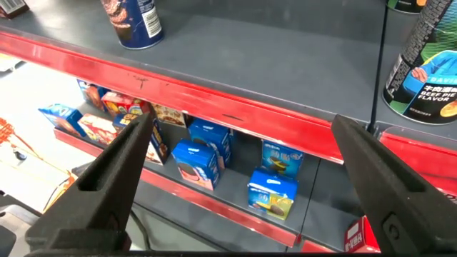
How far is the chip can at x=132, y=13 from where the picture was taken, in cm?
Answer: Around 29.2cm
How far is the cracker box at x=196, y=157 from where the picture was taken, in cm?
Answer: Around 53.6cm
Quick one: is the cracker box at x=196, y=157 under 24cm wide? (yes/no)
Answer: Yes
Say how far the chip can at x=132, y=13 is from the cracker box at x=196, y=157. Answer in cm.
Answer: Around 32.5cm
